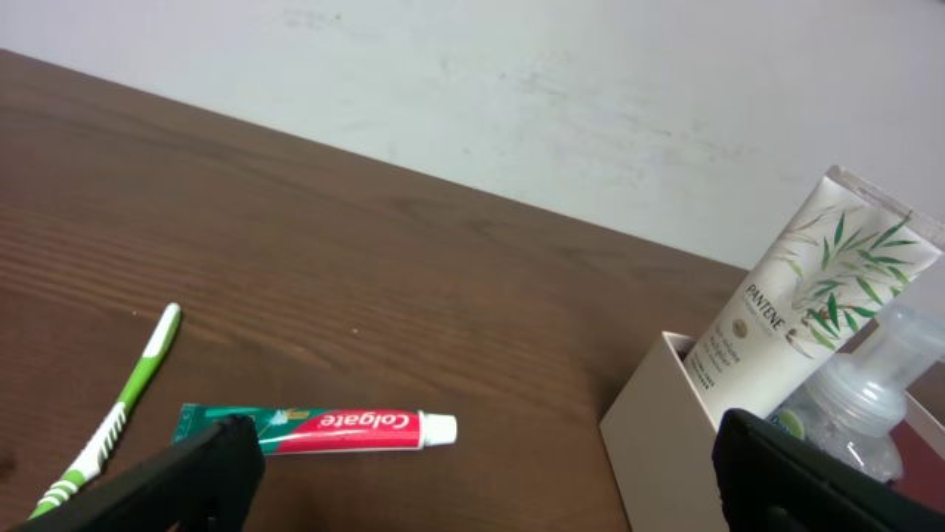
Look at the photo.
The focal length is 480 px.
The side offset from the fingertips to the Pantene tube at (854, 246) works out to 0.165 m to the right.
The side offset from the fingertips to the bottle at (842, 413) works out to 0.183 m to the right.
The depth of the bottle at (842, 413) is 0.237 m.
